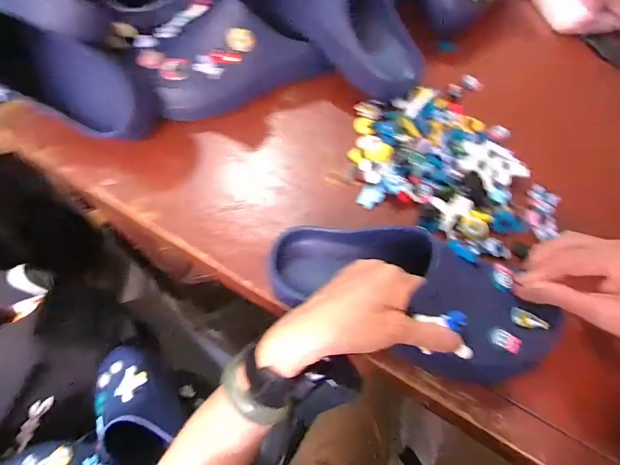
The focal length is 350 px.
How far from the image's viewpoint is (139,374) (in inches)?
20.43

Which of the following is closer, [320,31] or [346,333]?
[346,333]

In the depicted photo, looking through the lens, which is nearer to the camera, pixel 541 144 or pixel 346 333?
pixel 346 333

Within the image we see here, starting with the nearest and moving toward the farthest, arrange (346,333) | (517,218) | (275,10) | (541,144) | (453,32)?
(346,333) < (517,218) < (275,10) < (453,32) < (541,144)

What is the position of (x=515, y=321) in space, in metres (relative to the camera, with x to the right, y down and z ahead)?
(0.173, 0.075, 0.294)

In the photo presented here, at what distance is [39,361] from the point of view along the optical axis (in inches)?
20.05

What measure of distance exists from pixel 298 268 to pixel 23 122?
1.271ft

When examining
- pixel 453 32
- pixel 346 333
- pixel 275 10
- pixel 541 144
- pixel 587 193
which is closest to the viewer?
pixel 346 333

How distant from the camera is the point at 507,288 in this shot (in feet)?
0.985

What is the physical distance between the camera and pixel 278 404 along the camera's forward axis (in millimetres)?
283

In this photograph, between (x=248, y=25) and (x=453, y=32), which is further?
(x=453, y=32)

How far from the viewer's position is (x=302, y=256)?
0.352m

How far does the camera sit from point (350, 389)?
600mm

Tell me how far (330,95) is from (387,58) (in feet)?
0.275

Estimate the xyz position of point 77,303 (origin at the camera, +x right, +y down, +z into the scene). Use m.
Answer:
(-0.375, 0.114, 0.563)

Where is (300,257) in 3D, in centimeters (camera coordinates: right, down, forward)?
(-0.9, 2.5, 35.1)

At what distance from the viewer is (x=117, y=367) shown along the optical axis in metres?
0.553

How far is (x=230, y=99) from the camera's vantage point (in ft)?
1.549

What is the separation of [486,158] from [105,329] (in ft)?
2.083

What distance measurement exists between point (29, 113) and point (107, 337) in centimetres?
36.3

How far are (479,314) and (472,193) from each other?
0.159 m

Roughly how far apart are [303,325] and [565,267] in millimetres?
217

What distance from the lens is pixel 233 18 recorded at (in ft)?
1.442
